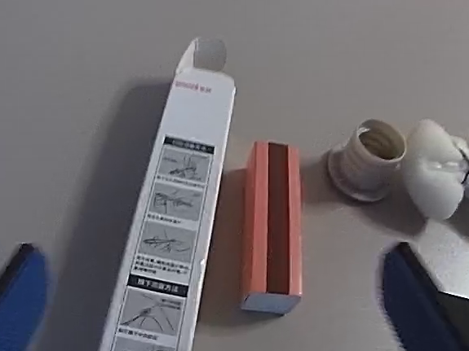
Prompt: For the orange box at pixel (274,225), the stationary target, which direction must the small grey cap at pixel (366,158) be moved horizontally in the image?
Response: left

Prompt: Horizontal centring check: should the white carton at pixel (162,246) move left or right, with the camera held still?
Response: right

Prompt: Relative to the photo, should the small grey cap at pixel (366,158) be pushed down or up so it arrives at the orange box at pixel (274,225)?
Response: down

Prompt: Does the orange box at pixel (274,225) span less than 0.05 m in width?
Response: yes

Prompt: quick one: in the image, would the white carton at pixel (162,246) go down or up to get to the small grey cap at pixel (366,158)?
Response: up

